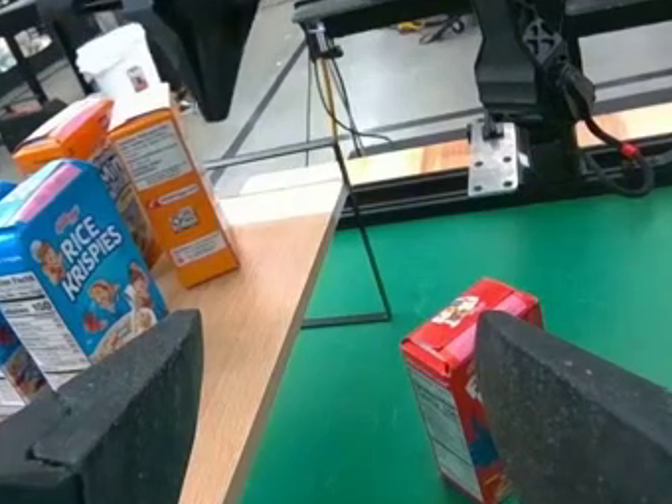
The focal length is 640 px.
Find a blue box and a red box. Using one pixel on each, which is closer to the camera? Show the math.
Blue box: at (50, 248), depth ~ 31.3 cm
Red box: at (437, 348), depth ~ 34.5 cm
Comparison: 31.3 < 34.5
Closer to the camera: blue box
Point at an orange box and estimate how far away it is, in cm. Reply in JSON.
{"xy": [72, 133], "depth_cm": 42.1}
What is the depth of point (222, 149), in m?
3.459
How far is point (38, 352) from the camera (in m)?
0.336
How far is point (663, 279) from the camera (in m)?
0.507
